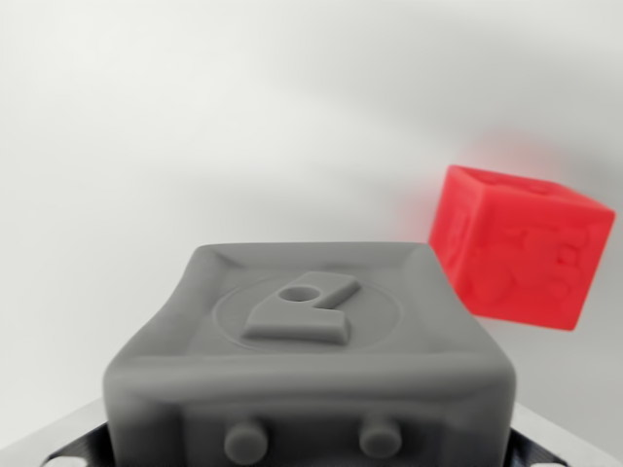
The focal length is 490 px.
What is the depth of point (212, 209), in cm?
24.7
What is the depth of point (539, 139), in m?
0.236
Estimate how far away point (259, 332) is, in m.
0.080
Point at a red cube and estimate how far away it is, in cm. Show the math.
Location: (518, 242)
Edges: (433, 227), (595, 270)
Apparent size = √((595 − 433)² + (270 − 227)²) = 168 px
True size ≈ 7.1 cm
Depth = focal length × true size ÷ apparent size = 490 × 7.1 ÷ 168 = 20.7 cm
